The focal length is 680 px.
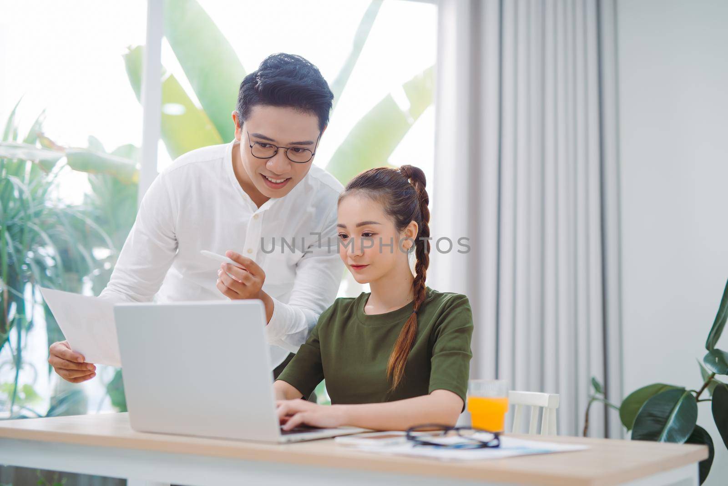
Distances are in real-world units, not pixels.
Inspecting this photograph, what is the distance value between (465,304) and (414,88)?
1909mm

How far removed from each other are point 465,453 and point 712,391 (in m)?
1.76

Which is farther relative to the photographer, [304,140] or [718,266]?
[718,266]

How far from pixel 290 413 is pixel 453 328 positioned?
1.46ft

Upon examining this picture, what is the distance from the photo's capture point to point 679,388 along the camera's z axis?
2.26 m

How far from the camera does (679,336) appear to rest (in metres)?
2.76

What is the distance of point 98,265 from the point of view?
8.81 ft

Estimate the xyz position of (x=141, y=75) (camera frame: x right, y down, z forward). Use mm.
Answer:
(-904, -679, 2779)

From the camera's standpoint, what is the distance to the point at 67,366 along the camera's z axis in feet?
4.66

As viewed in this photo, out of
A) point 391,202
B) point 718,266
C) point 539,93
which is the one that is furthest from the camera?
point 539,93

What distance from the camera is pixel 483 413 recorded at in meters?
1.18

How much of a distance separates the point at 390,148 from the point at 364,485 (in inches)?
92.4

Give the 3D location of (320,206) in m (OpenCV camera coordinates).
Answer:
(-0.12, -0.10, 1.87)

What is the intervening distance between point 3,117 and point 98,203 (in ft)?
1.53

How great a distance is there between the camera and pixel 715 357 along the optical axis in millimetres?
2119

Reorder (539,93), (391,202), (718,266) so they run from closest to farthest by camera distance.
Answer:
1. (391,202)
2. (718,266)
3. (539,93)

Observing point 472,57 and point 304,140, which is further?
point 472,57

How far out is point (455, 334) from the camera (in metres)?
1.35

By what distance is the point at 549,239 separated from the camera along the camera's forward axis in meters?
3.01

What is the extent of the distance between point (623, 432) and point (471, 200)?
1.20 meters

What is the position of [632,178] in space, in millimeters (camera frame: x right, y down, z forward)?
(1185, -286, 3020)

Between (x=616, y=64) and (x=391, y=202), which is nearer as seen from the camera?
(x=391, y=202)

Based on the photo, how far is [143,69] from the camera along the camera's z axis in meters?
2.76
